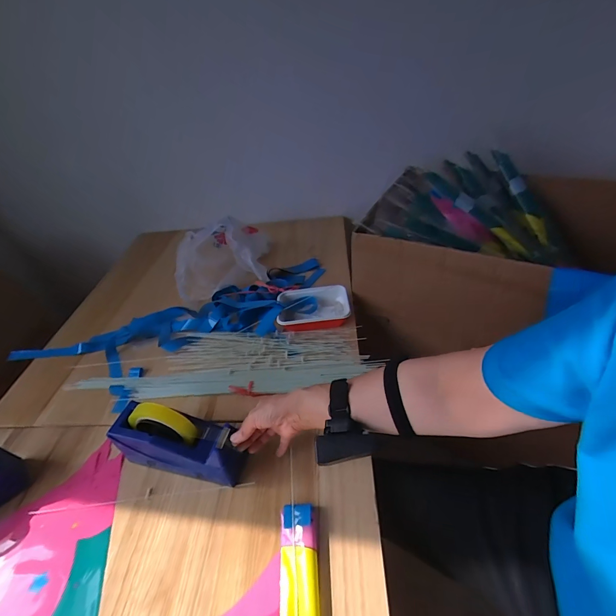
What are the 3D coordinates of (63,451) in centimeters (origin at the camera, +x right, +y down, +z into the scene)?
(-45.3, 26.6, 60.1)

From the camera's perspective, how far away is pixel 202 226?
120.7 centimetres

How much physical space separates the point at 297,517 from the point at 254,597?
0.10 m

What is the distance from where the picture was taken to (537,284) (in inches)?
22.44

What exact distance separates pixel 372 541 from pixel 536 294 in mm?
495

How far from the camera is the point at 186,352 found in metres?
0.73

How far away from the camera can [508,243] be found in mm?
705

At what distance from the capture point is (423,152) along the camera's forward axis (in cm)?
74.2

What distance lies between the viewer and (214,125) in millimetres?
755

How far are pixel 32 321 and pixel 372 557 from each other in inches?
44.81

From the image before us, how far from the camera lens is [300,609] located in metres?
0.40

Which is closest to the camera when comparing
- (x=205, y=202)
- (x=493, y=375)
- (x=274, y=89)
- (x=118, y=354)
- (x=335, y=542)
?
(x=493, y=375)

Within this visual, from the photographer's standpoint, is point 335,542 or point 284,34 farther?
point 335,542

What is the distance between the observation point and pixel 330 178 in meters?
0.80

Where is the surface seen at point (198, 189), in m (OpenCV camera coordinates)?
(-0.342, -0.371, 1.007)

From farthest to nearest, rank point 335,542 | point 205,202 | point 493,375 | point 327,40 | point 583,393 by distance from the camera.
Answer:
point 205,202
point 335,542
point 327,40
point 493,375
point 583,393

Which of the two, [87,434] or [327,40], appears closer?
[327,40]

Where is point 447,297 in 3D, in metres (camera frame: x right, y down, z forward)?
(0.301, -0.023, 0.701)

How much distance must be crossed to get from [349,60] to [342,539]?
23.99 inches

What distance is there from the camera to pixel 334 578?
0.42m

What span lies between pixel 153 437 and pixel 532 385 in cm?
49.3

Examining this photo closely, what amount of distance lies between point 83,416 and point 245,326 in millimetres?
368
